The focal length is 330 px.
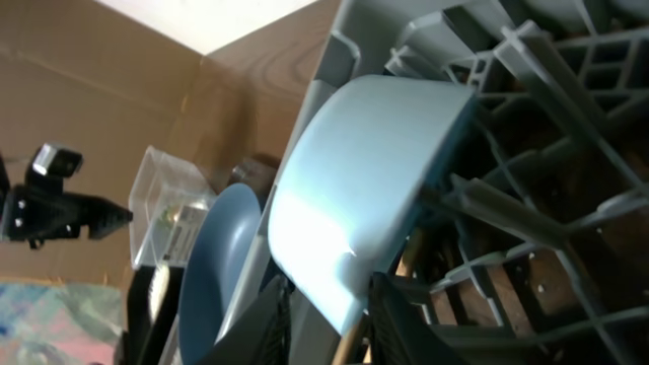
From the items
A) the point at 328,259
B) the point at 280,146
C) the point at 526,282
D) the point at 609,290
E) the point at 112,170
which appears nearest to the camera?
the point at 328,259

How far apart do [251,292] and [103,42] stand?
3.479ft

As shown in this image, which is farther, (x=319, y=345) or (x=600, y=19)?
(x=319, y=345)

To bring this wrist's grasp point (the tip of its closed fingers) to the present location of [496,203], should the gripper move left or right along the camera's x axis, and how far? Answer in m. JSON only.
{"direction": "right", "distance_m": 0.060}

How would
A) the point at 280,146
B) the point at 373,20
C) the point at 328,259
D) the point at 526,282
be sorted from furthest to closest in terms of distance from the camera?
the point at 280,146 > the point at 373,20 > the point at 526,282 > the point at 328,259

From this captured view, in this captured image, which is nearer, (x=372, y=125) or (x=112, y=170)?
(x=372, y=125)

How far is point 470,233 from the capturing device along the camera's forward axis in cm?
18.5

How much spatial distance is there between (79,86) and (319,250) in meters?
1.106

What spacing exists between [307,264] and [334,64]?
12.2cm

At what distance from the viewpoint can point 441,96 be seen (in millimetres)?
103

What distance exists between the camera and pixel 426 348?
6.0cm

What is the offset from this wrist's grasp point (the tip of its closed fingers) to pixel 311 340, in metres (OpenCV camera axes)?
(-0.006, 0.067, 0.115)

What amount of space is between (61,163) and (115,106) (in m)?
0.623

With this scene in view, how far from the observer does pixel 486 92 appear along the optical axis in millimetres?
196

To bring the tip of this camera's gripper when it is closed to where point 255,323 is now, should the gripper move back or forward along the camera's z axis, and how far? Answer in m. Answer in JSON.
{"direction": "back", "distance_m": 0.027}

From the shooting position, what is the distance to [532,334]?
15.2 cm

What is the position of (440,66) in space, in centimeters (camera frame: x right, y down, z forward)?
(8.1, -7.8, 22.2)

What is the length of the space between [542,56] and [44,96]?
1149 millimetres

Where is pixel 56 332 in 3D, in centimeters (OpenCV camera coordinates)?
(-83.5, 47.6, 102.6)

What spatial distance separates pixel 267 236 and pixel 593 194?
0.161 metres

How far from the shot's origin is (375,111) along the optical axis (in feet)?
0.364

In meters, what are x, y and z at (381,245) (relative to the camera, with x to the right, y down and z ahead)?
(0.017, 0.018, 0.091)

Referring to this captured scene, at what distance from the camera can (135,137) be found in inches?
40.10

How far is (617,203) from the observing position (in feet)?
0.437

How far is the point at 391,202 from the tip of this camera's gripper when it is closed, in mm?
35

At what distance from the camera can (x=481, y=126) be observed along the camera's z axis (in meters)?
0.188
